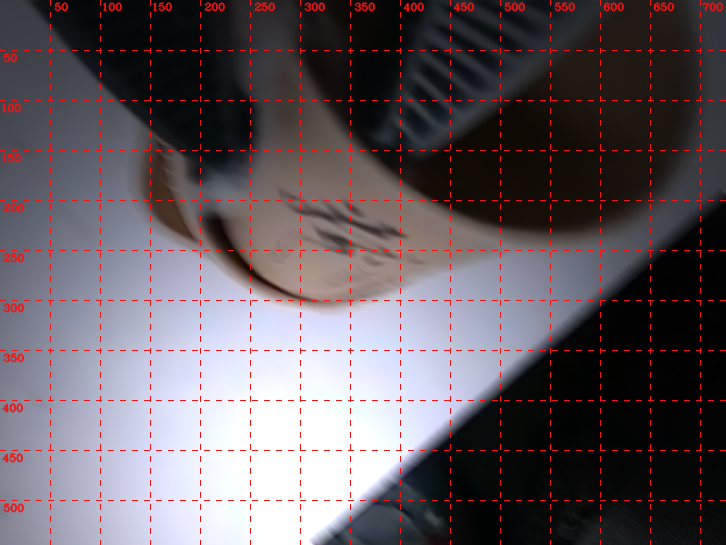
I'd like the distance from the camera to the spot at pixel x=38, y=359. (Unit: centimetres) 32
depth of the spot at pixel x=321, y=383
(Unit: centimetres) 36
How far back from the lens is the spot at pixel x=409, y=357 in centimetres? 38
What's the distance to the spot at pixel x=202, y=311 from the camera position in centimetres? 34
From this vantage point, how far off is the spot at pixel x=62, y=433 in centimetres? 34
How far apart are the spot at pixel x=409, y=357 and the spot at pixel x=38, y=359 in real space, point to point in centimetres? 17
